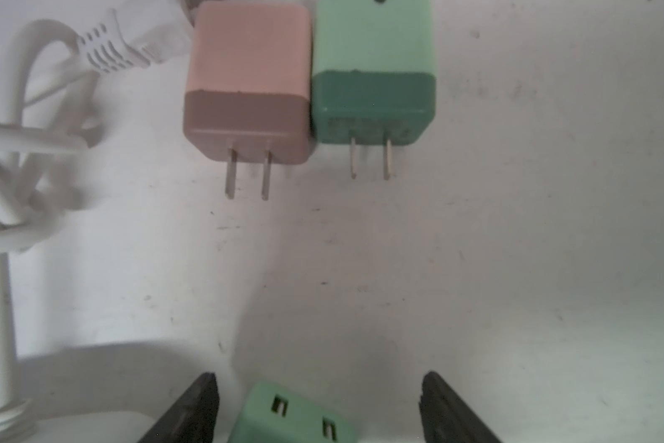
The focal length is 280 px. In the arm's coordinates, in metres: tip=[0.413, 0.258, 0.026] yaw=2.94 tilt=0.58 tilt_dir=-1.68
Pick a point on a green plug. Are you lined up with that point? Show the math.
Green plug: at (291, 441)
Where the gripper would land: (319, 369)
Offset right in the image ≈ -0.007 m
Offset up in the image ≈ -0.011 m
Image right, in the arm's axes = (cos(yaw), sin(yaw)) = (cos(2.94), sin(2.94)) = (-0.980, 0.200)
Image up, in the arm's axes = (-sin(yaw), cos(yaw)) = (-0.200, -0.980)
Move = offset right × image right + offset up × image up = -0.007 × (-0.980, 0.200) + (-0.011) × (-0.200, -0.980) = (0.009, 0.009) m
Goal = tip + move = (0.413, 0.258) + (0.009, 0.009) = (0.422, 0.267) m
Length of the move = √(0.009² + 0.009²) = 0.013 m
Lined up (within 0.02 m)? 0.013 < 0.02, so yes
